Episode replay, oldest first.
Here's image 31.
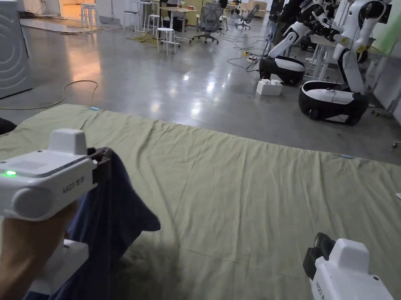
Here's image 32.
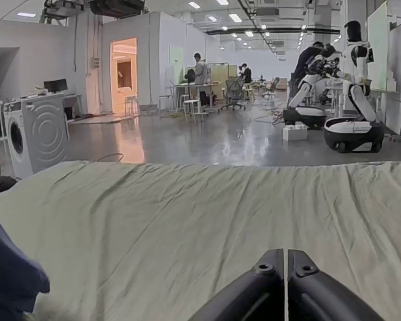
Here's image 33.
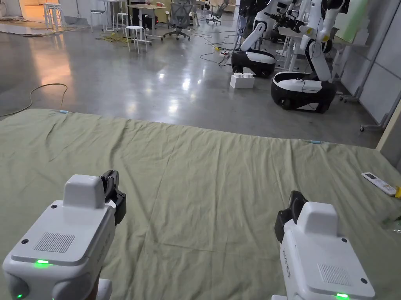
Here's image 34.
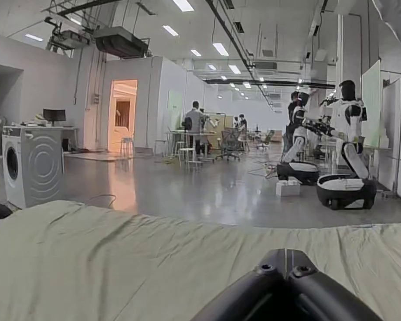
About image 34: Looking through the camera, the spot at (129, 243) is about 0.9 m away.
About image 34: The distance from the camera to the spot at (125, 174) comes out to 4.8 m.
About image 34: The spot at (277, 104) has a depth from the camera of 7.0 m.
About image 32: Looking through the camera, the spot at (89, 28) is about 6.6 m away.
